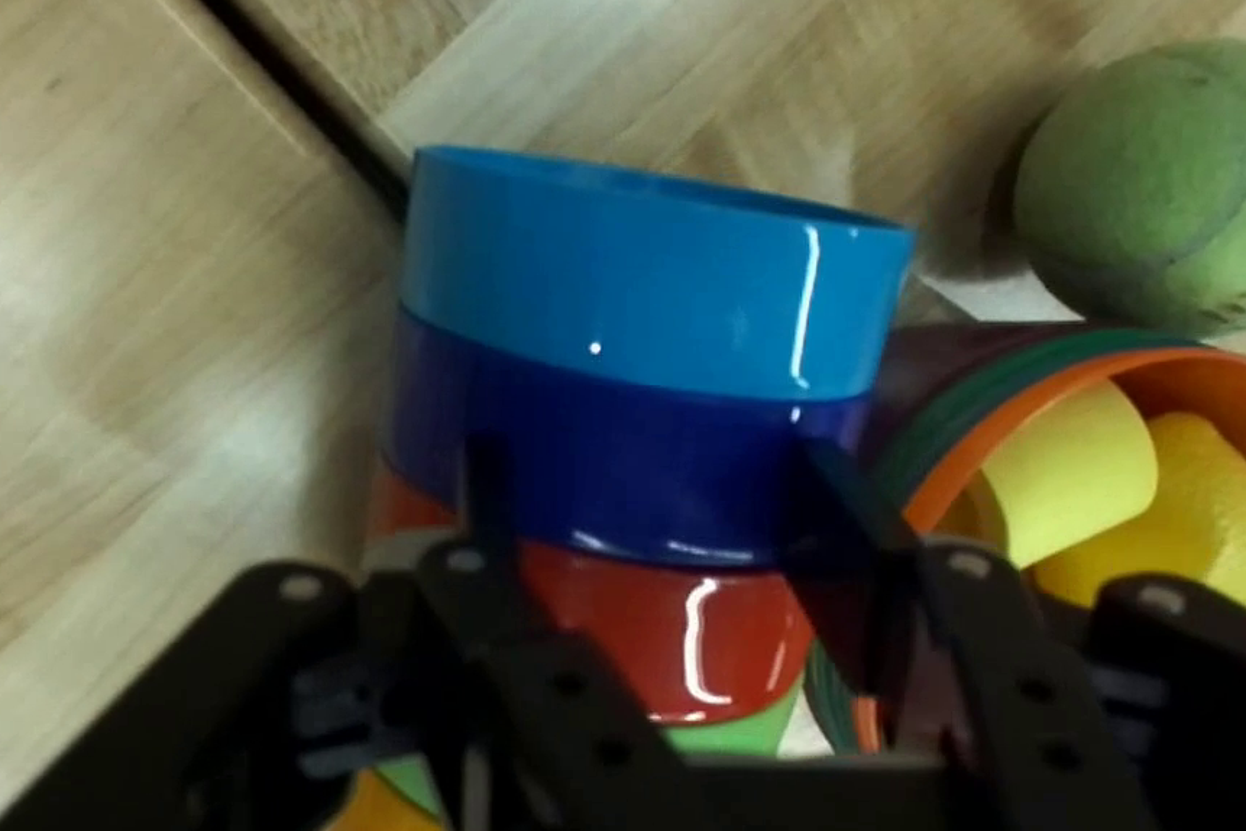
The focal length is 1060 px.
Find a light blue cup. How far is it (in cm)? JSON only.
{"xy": [641, 278], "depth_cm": 15.2}
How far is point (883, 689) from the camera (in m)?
0.134
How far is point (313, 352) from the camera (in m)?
0.231
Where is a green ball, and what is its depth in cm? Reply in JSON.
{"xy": [1194, 174], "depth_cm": 20.9}
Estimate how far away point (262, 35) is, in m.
0.215
